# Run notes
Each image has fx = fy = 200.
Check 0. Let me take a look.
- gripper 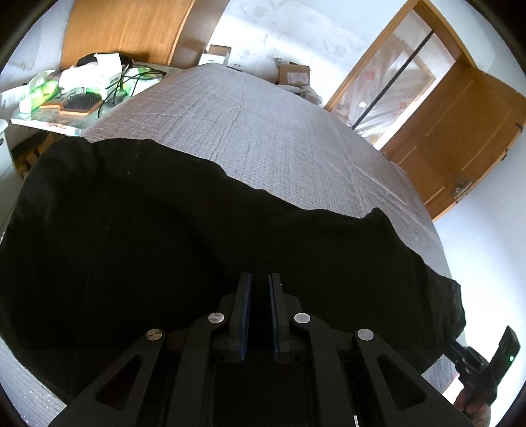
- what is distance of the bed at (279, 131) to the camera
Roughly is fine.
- approximately 28 cm
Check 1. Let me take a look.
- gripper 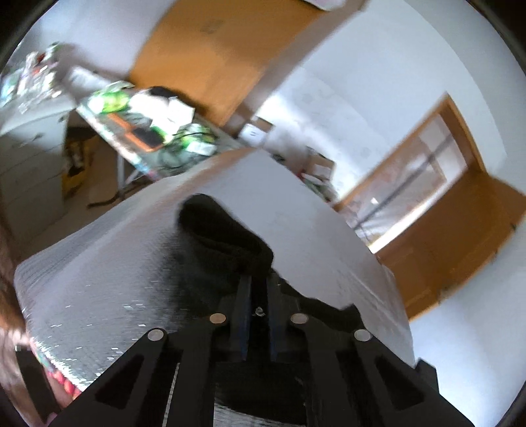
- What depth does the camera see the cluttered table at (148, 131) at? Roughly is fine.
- approximately 50 cm
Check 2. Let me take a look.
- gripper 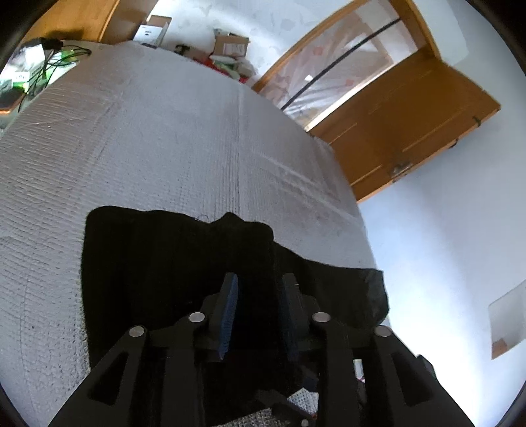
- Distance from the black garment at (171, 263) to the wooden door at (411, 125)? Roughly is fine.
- approximately 156 cm
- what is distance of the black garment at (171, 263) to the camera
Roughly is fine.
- approximately 13 cm
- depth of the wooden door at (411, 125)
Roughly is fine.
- approximately 98 cm
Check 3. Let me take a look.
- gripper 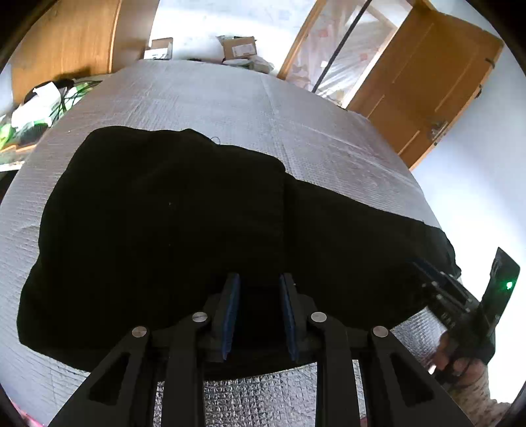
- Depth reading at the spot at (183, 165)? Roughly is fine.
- approximately 13 cm
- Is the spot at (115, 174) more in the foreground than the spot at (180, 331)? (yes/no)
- no
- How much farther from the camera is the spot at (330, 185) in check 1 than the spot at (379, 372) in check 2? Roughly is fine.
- 130 cm
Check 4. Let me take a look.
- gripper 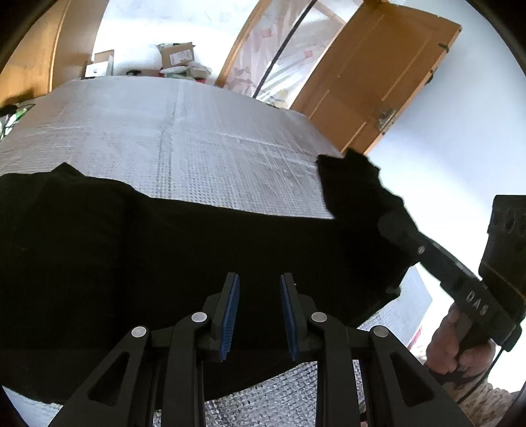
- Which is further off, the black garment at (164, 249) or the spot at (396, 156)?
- the spot at (396, 156)
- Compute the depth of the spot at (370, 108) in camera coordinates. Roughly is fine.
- approximately 101 cm
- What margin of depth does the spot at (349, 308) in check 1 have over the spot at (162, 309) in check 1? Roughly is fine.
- approximately 14 cm
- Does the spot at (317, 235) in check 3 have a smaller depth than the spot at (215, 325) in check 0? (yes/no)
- no
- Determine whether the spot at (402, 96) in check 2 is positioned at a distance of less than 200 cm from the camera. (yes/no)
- yes
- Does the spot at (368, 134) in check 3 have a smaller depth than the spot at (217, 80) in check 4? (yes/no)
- yes
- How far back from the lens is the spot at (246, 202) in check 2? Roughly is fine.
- approximately 27 cm
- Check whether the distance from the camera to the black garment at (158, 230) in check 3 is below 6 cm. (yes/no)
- no
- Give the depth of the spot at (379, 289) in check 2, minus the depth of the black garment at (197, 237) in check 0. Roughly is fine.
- 32 cm
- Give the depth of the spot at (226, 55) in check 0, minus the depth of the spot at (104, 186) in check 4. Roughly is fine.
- 81 cm
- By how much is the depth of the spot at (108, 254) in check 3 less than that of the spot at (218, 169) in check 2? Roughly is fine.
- 17 cm
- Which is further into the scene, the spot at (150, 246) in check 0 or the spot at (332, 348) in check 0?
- the spot at (150, 246) in check 0
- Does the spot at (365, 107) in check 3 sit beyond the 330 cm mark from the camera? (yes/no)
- no
